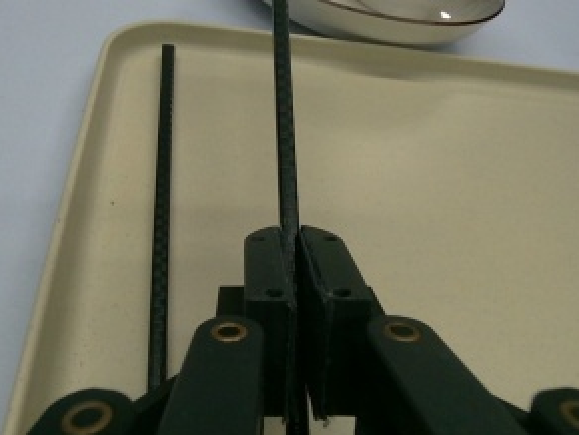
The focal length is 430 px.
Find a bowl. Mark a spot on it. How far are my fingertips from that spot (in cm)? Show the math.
Where the fingertips would meet: pixel (285, 264), depth: about 11.2 cm
Bowl: pixel (412, 22), depth: about 21.9 cm
Forward = object depth - fingertip depth = 21.9 - 11.2 = 10.7 cm
Right of the fingertips: about 7.5 cm
Down from the fingertips: about -11.7 cm
Distance = sqrt(forward^2 + right^2 + down^2) = sqrt(10.7^2 + 7.5^2 + (-11.7)^2) = 17.5 cm
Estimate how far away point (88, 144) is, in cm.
15.3
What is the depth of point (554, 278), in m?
0.163
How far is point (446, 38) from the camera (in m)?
0.237
